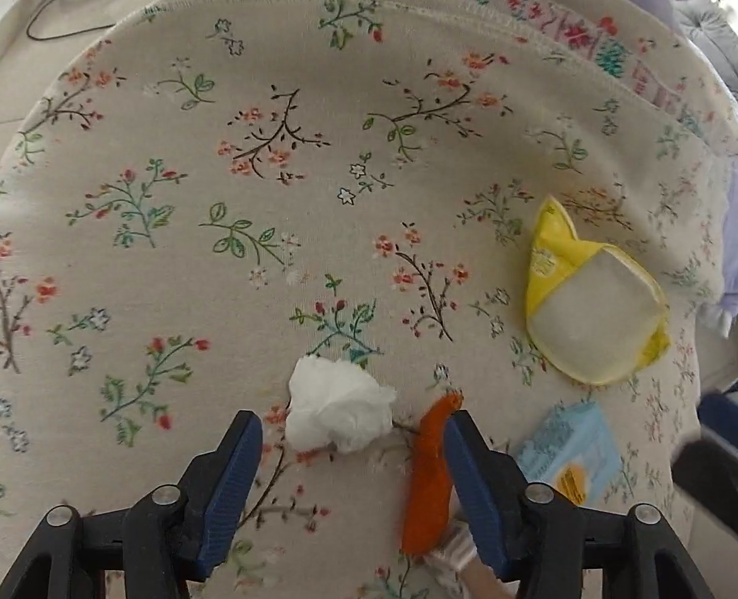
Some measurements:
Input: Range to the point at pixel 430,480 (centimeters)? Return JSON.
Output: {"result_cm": 15.7}
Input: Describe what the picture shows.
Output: A black and blue two-fingered gripper is open above a cream floral cloth on which lie a crumpled white tissue, an orange carrot-like object, a blue carton and a yellow-edged package with a pale front.
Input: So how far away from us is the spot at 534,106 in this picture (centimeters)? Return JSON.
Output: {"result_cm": 16.8}
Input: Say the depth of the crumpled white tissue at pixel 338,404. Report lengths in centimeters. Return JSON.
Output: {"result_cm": 14.5}
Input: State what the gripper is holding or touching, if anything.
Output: The gripper's fingers are open and it does not appear to be holding anything.
